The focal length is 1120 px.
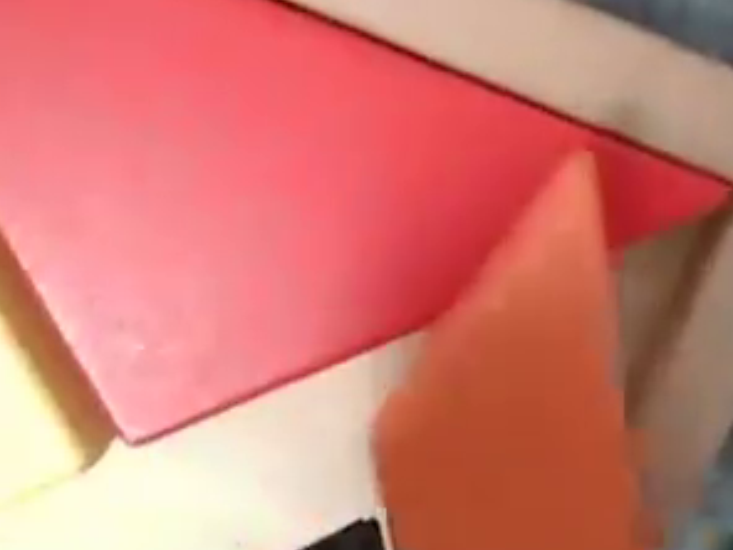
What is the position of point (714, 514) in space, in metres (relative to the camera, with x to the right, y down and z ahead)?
(0.041, 0.028, 0.129)

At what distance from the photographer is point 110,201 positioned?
118 mm

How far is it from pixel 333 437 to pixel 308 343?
0.01 meters

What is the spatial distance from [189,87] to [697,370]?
0.194 ft

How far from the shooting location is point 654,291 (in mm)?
121

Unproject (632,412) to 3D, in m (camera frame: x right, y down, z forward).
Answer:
(0.029, 0.015, 0.120)

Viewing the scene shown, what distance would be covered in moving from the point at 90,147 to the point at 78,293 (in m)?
0.02

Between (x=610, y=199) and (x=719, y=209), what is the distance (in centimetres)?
1.3

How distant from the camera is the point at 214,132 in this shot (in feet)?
0.38

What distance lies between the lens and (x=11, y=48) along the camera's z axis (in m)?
0.12

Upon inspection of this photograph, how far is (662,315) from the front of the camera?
0.12m

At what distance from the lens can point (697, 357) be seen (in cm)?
11.6

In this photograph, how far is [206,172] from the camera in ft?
0.38

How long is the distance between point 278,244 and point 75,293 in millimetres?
22

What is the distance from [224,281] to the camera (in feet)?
0.39

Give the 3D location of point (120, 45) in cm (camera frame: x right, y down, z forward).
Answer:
(-2.4, -2.2, 11.4)

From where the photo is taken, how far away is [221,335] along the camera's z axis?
12.0 cm
